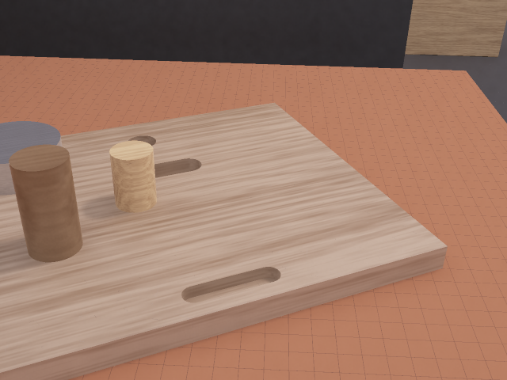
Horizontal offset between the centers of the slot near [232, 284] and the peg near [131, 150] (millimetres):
75 mm
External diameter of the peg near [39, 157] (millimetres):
22 mm
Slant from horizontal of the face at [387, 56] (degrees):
90°
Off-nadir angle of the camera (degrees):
59°
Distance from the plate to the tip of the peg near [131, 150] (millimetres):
27 mm
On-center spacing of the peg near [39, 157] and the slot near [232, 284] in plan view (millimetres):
77 mm
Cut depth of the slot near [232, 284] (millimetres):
6 mm
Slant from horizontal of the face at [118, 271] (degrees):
0°
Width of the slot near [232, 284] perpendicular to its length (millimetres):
10 mm
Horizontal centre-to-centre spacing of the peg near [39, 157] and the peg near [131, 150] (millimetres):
45 mm
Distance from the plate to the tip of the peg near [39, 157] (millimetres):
41 mm
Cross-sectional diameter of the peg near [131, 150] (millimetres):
19 mm
